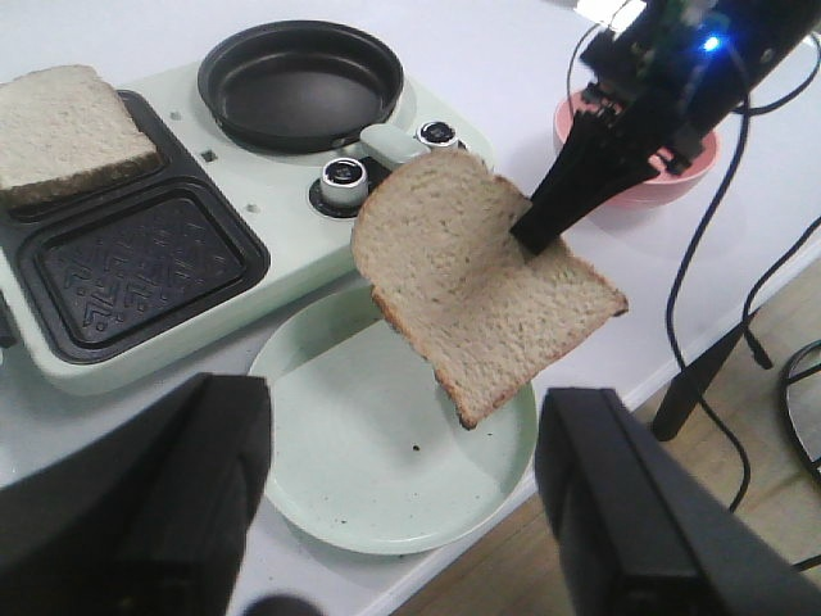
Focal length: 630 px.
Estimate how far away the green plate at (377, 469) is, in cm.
39.0
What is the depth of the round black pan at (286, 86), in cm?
50.3
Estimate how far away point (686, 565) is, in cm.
7.2
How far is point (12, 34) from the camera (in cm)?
67.3
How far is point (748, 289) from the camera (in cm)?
49.2
